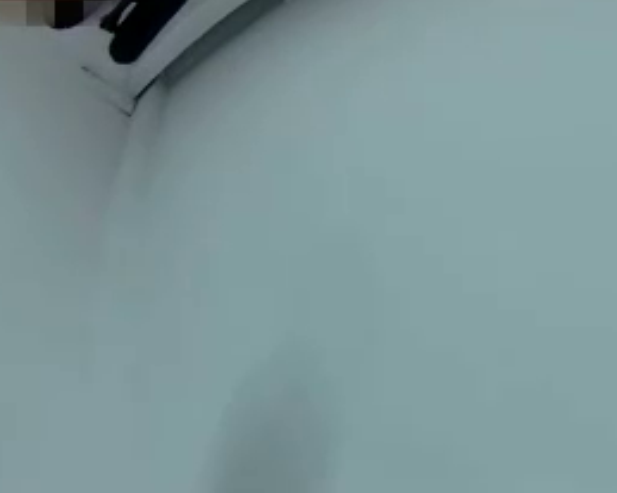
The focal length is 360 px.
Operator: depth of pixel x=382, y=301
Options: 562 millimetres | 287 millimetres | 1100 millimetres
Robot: 562 millimetres
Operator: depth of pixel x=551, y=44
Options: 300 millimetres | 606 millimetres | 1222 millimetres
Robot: 606 millimetres
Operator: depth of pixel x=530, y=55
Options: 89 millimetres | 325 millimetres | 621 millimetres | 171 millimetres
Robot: 621 millimetres
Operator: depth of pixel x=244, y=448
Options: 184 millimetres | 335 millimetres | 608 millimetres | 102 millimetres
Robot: 608 millimetres
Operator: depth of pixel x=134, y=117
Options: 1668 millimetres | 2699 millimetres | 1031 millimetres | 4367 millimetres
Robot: 1668 millimetres
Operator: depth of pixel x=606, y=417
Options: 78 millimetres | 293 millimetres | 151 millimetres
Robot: 293 millimetres
